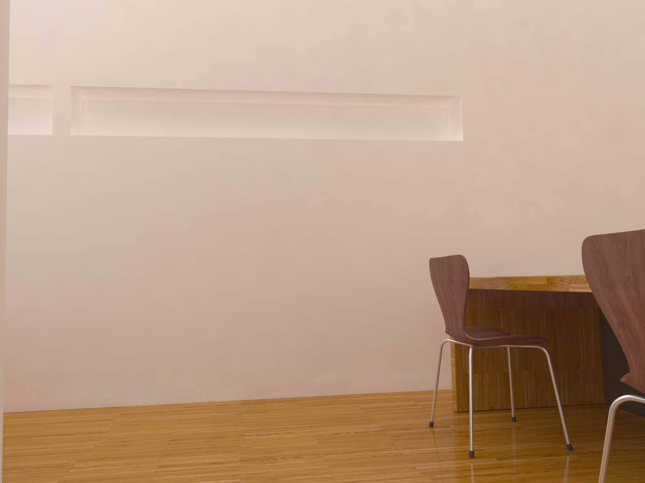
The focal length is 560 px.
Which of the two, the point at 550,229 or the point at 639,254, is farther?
the point at 550,229

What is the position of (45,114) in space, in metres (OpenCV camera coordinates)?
(-1.52, -0.70, 3.06)

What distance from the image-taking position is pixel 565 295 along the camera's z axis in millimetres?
2632

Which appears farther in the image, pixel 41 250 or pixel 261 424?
pixel 41 250

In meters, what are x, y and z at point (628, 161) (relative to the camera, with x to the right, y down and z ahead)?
(1.81, -0.48, 3.30)

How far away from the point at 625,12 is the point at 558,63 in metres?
0.56

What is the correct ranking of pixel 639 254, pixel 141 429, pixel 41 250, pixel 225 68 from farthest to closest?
pixel 225 68
pixel 41 250
pixel 141 429
pixel 639 254

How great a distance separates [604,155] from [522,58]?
2.44 ft

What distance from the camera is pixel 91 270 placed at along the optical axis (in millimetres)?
2831

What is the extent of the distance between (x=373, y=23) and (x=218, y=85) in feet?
3.09

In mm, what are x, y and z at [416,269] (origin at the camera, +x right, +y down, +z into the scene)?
(518, 154, 3072)

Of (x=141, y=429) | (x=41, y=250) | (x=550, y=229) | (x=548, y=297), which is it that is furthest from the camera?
(x=550, y=229)

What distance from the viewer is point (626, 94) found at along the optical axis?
10.9 ft

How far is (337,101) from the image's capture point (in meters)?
3.23

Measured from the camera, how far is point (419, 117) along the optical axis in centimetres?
337

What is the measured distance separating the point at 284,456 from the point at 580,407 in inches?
57.2

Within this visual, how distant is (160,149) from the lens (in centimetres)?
292

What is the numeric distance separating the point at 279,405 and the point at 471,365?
113cm

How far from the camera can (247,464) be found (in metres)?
1.87

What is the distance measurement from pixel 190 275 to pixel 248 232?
37 centimetres

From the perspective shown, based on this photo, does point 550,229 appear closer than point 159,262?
No

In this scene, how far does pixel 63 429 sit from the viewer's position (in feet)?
7.82

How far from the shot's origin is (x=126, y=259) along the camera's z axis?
113 inches
